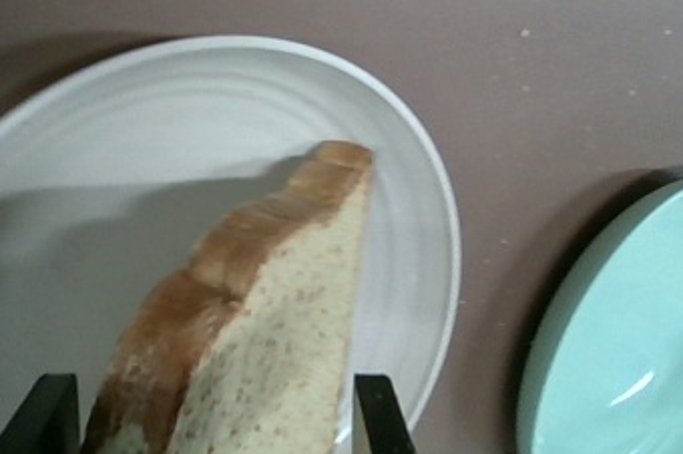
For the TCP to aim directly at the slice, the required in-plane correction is 0.0in to the left and 0.1in down.
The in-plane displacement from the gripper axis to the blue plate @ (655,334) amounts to 8.6in to the right and 3.0in down.
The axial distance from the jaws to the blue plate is 9.6in.
